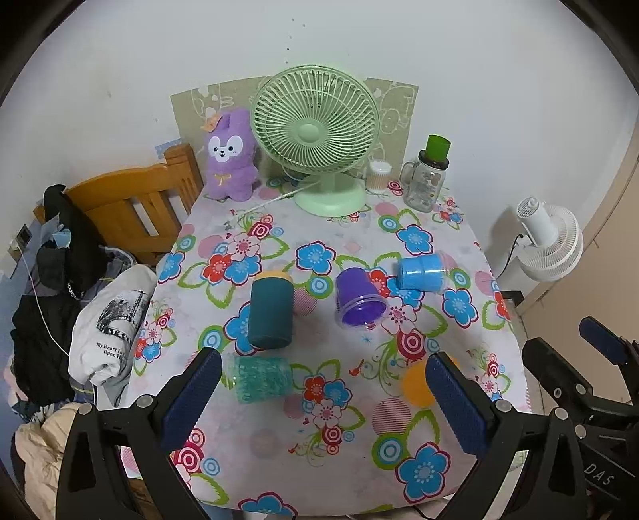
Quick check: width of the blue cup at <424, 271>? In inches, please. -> 2.4 inches
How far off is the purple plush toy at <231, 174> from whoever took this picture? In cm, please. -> 50.5 centimetres
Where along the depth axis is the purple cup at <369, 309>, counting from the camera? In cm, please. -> 38.1 centimetres
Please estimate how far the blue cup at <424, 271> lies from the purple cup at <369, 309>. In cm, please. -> 11.1 centimetres
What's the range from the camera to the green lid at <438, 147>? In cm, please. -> 42.2 centimetres
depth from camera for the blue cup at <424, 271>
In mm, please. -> 378 millimetres
